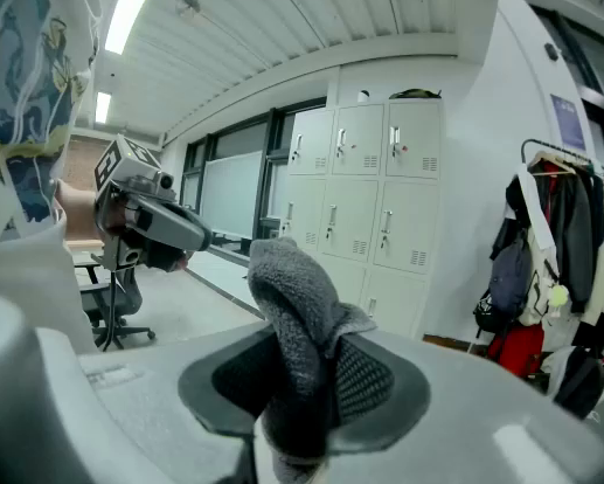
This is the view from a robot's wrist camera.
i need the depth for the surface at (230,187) About 9.9 ft from the camera.
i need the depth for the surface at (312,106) About 6.2 ft from the camera.
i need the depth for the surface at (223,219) About 10.4 ft from the camera.
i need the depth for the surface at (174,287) About 7.6 ft from the camera.
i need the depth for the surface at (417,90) About 2.2 ft from the camera.
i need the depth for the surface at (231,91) About 6.9 ft from the camera.
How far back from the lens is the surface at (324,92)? It's 5.7 ft away.
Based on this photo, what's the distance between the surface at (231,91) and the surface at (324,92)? Straight line: 5.0 ft.
